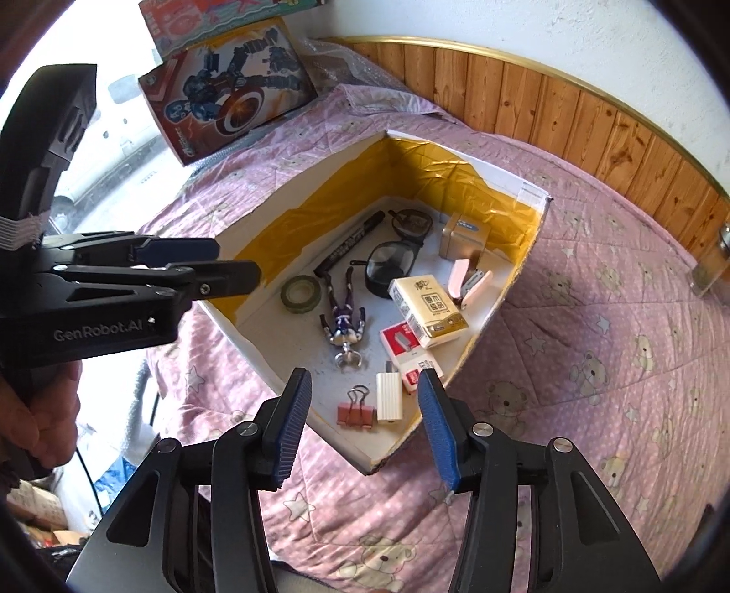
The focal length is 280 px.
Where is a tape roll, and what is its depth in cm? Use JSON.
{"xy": [300, 294], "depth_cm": 32.1}
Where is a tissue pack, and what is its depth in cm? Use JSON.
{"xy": [427, 310], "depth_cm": 26.2}
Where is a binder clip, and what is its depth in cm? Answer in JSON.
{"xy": [356, 411], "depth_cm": 25.0}
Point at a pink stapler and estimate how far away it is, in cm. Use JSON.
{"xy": [470, 283], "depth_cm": 29.7}
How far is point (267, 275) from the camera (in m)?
0.310
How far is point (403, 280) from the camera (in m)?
0.284
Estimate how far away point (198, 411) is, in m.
0.246
